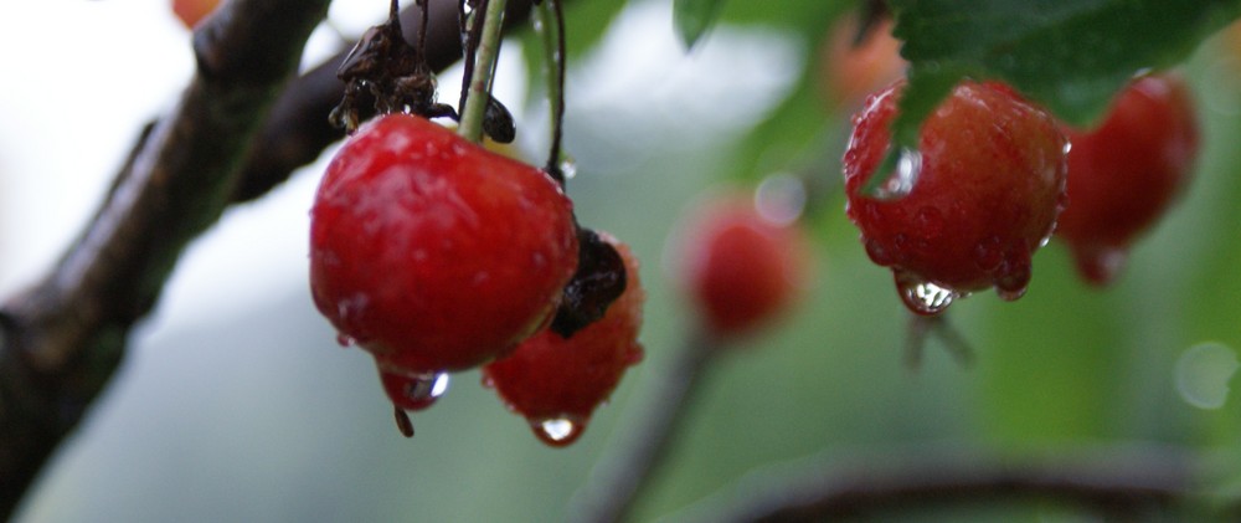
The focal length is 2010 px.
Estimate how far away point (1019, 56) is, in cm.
15.0
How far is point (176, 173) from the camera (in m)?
0.214
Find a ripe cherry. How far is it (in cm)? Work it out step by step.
Position in the image: (434, 249)
Opposite edges: (318, 194), (554, 306)
Apparent size = √((554 - 318)² + (306 - 194)²) = 261 px
Physical size ≈ 2.0 cm
Distance = focal length · physical size / apparent size = 2010 · 2.0 / 261 = 15.4 cm
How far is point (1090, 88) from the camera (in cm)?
14.9
